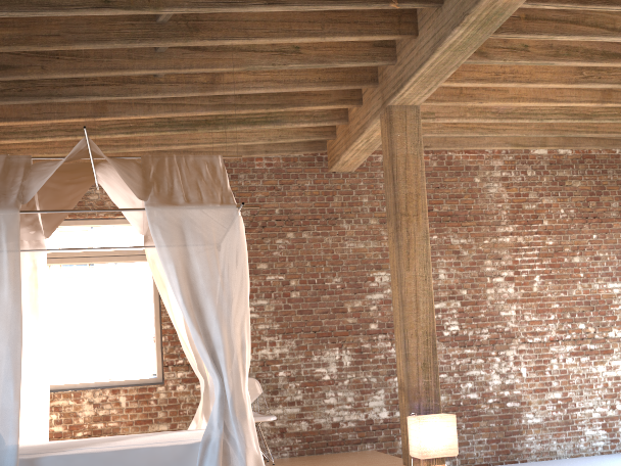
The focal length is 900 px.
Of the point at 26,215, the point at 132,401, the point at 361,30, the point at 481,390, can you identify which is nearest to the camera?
the point at 361,30

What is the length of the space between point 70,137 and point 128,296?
6.45 feet

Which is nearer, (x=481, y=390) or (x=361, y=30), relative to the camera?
(x=361, y=30)

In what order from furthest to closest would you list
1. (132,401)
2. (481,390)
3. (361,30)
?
(481,390), (132,401), (361,30)

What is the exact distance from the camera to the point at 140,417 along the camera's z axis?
947 centimetres

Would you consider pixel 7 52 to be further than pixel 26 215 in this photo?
No

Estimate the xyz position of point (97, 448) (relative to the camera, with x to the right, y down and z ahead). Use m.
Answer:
(-1.45, 1.48, 6.23)

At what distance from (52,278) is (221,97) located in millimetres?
2868

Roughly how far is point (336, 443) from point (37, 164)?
4610 mm

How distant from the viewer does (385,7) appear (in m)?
6.23

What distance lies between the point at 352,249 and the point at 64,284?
312 centimetres

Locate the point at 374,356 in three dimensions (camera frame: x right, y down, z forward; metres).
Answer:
(0.72, 1.38, 10.03)

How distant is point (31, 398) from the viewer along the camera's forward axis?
25.2 feet

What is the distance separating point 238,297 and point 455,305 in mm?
4520

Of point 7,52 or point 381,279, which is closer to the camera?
point 7,52

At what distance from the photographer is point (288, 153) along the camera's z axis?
10.2 metres

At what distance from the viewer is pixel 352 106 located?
8565 millimetres

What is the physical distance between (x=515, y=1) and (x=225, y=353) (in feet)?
9.85

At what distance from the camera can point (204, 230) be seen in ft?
20.8

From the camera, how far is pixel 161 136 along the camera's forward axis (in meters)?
9.34

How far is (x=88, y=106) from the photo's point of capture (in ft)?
26.5

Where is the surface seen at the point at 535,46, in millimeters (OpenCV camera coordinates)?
(1913, -1585, 7662)

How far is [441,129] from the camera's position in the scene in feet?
32.5
